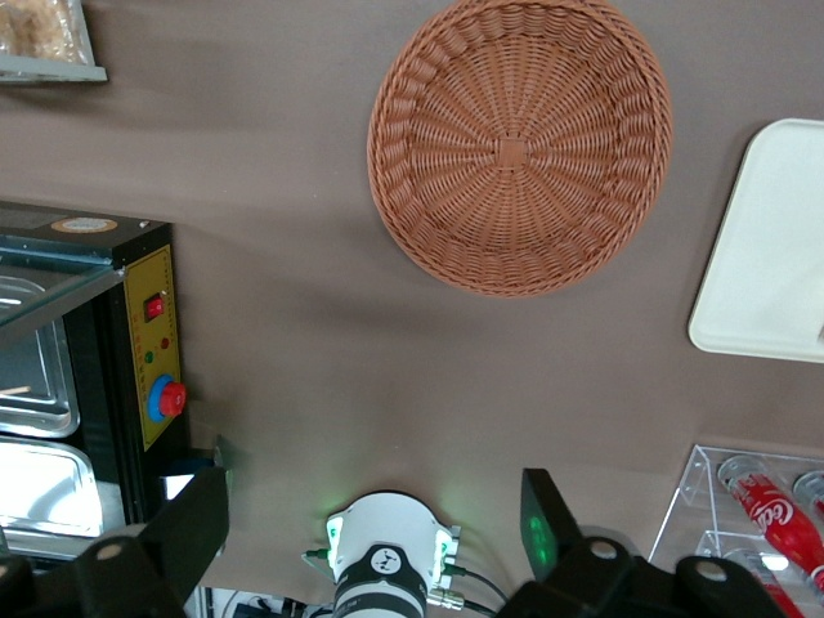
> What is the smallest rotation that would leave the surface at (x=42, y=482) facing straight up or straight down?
~1 degree
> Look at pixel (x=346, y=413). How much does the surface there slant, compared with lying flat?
~0 degrees
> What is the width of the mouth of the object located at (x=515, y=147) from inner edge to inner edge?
~10.8 inches
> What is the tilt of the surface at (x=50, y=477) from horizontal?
~2 degrees
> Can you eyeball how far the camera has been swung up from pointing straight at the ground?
~23 degrees
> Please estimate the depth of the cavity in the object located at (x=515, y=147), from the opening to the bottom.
~1.7 inches
